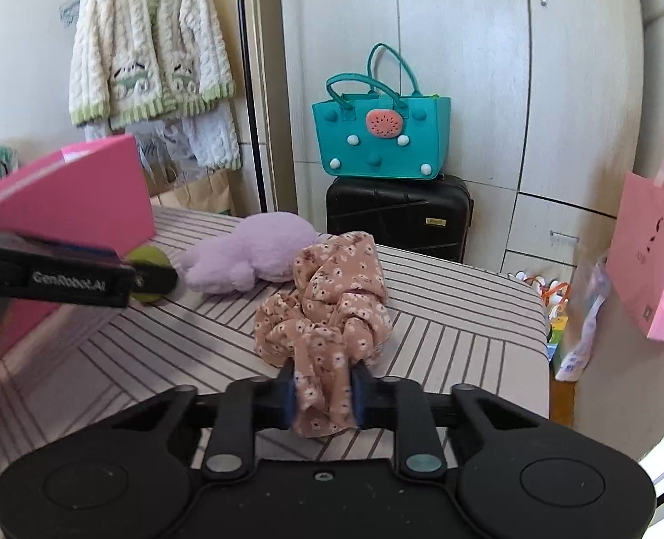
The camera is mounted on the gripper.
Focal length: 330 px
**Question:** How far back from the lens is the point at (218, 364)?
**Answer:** approximately 7.1 in

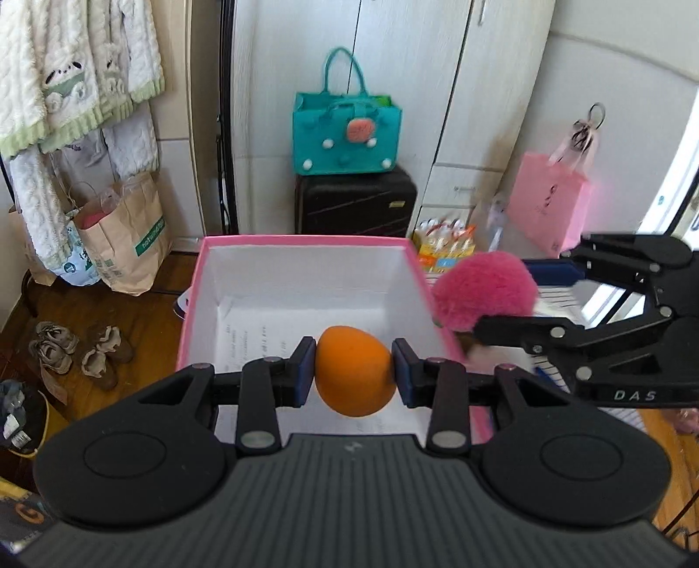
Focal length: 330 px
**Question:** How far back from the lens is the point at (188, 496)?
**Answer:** approximately 1.6 in

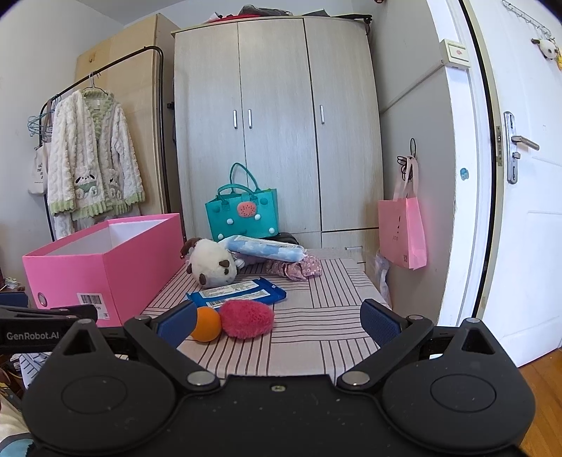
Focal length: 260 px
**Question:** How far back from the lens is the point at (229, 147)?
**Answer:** approximately 48.3 in

